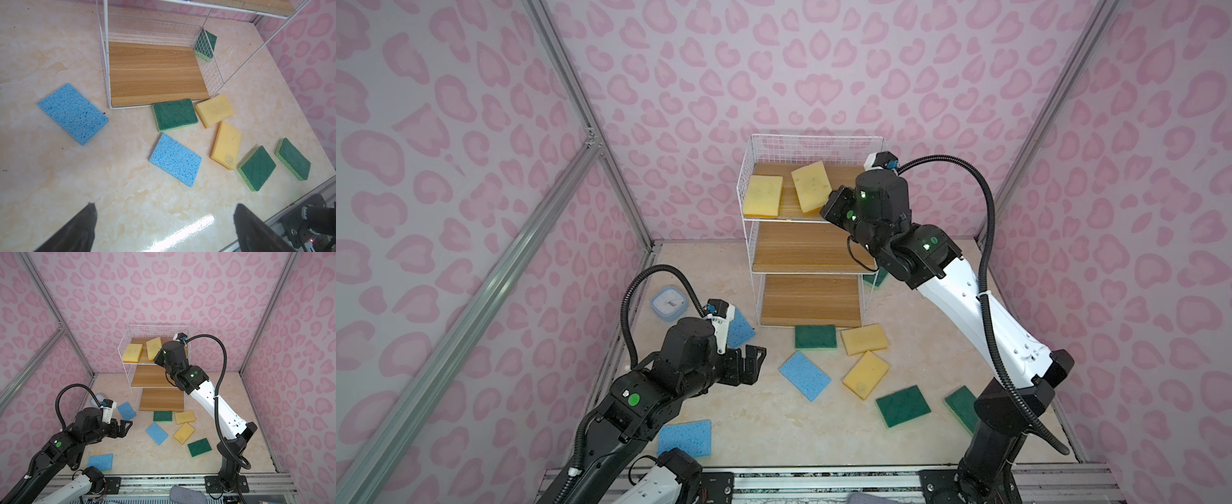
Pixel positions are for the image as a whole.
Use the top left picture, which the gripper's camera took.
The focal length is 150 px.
| the blue sponge @ x=72, y=113 distance from fingertips | 30.5 cm |
